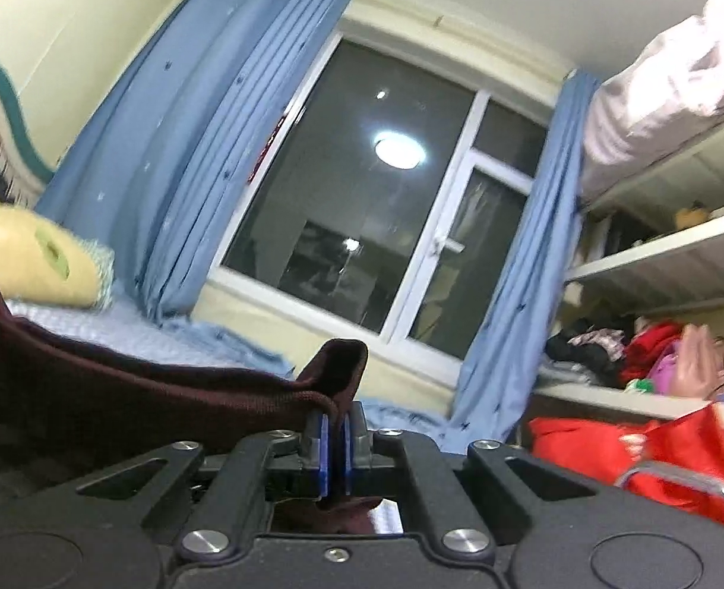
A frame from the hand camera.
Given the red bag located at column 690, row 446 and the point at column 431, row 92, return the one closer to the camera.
red bag located at column 690, row 446
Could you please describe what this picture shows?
A black gripper holds a dark maroon piece of fabric in a room with a window, blue curtains, a bed and shelves piled with belongings.
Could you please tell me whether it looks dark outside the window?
Yes, it looks dark outside the window.
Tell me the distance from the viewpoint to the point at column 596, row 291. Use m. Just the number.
1.74
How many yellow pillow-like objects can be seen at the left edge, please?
Just one
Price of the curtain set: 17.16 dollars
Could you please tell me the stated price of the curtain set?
The stated price of the curtain set is 17.16 dollars.
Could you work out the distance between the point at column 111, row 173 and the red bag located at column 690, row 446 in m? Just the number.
2.15
